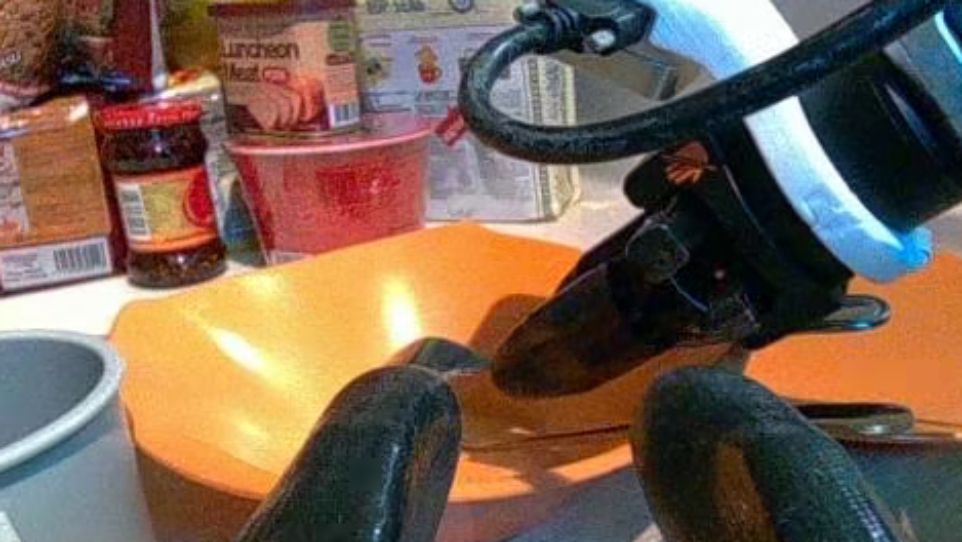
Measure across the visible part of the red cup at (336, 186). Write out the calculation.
Physical size ~ 10.9 cm
Edge pixels: (248, 202), (426, 170)
Size in pixels = sqrt((426 - 248)**2 + (202 - 170)**2) = 181 px
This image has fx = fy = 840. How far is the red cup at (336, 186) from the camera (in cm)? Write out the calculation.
Distance = focal length * physical size / size in pixels = 840 * 10.9 / 181 = 50.6 cm
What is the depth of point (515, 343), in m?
0.253
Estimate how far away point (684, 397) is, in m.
0.093
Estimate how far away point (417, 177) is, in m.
0.515
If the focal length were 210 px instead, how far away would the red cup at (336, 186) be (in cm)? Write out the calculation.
Distance = focal length * physical size / size in pixels = 210 * 10.9 / 181 = 12.6 cm
